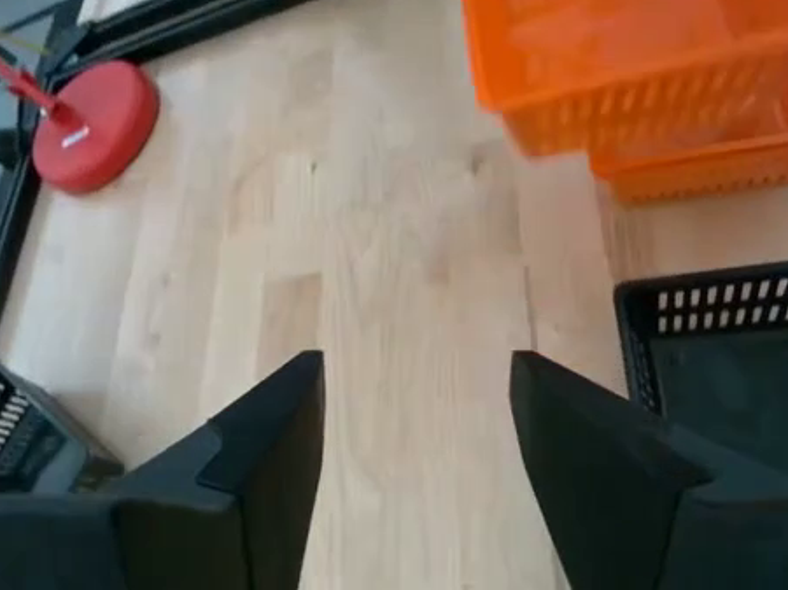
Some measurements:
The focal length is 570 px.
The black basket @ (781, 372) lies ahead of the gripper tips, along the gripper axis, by 14.0 cm.
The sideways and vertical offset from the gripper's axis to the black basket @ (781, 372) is 18.7 cm to the right and 7.7 cm down.
